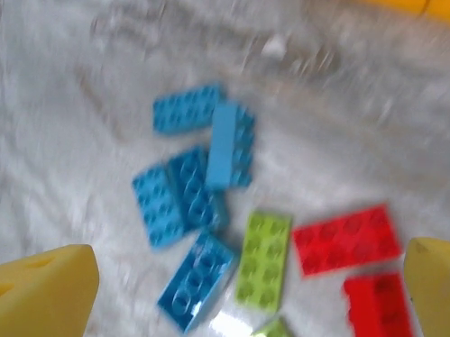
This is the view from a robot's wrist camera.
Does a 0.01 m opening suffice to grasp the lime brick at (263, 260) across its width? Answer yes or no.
No.
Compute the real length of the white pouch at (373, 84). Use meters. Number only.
Can't see any white pouch.
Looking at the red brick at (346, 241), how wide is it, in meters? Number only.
0.031
